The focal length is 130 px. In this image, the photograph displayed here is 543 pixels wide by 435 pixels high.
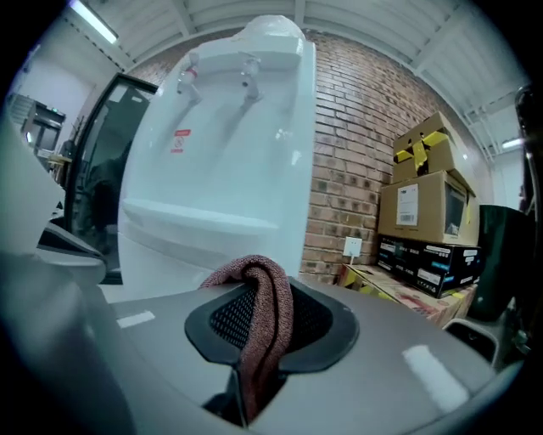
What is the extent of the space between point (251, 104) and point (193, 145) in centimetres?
11.0

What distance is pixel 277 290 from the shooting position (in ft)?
0.256

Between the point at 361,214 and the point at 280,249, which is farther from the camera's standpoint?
the point at 361,214

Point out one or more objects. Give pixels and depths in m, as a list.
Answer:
- cloth [266, 314]: 0.073 m
- dispenser [221, 169]: 0.161 m

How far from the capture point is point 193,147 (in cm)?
16.3

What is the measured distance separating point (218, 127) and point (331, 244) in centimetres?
57.9

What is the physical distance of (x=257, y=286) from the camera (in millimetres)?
85

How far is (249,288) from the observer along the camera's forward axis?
0.268ft

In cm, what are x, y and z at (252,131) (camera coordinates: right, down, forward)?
(-3.0, -11.7, 16.1)

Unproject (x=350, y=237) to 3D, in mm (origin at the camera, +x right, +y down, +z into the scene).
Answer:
(359, 106, 537)

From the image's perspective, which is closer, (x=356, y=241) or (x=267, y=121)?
(x=267, y=121)

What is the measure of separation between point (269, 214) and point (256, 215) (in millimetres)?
16

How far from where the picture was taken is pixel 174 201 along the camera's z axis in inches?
6.38

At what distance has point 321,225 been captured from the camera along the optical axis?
0.547 meters

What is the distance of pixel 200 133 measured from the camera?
6.42 inches

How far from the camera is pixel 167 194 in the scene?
16.2 centimetres

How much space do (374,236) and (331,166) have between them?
40.9cm

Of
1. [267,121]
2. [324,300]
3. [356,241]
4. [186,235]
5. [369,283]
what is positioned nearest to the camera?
[324,300]
